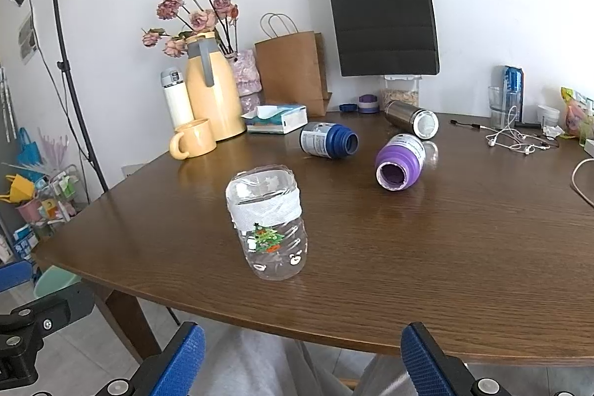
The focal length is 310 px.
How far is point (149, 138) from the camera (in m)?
1.208
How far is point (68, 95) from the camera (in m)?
1.217
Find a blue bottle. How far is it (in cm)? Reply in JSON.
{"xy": [320, 139], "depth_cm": 49.8}
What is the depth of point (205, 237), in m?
0.379
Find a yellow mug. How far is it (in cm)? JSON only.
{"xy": [196, 137], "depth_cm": 66.3}
